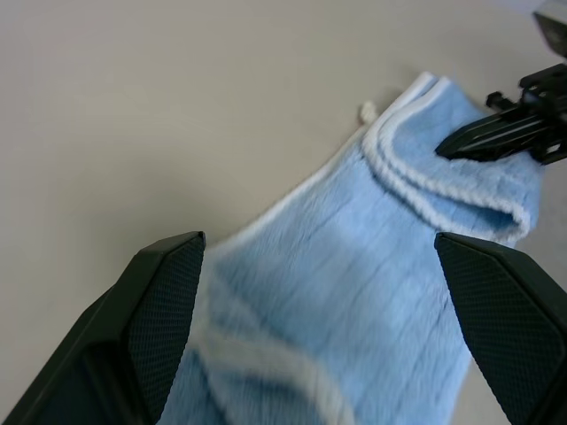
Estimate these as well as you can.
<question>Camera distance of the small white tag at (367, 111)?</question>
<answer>roughly 0.253 m</answer>
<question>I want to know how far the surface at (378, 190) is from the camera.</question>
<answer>roughly 0.211 m</answer>
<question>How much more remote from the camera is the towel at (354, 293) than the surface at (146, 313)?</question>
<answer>roughly 0.105 m</answer>
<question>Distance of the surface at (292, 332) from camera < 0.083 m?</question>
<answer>no</answer>
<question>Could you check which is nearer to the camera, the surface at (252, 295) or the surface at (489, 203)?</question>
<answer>the surface at (252, 295)</answer>
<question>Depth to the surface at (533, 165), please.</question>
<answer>roughly 0.247 m</answer>
